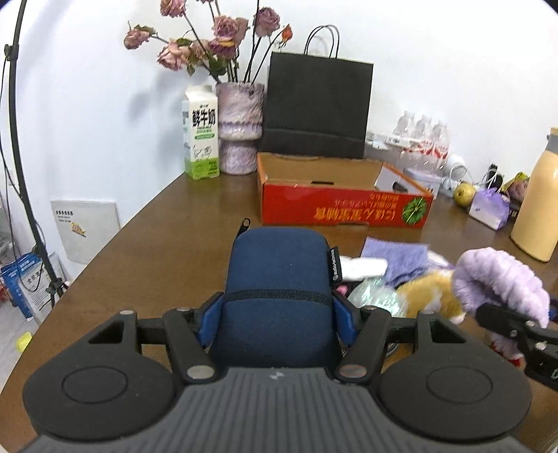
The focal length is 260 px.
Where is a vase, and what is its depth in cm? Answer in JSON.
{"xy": [241, 101], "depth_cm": 56.0}
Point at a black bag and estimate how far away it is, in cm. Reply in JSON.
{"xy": [318, 98], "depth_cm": 56.2}
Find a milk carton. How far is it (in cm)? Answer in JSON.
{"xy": [200, 102], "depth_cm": 53.2}
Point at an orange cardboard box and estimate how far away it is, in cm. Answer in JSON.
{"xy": [301, 191], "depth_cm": 40.1}
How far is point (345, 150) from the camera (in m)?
0.613
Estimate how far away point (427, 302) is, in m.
0.215
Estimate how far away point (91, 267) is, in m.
0.294
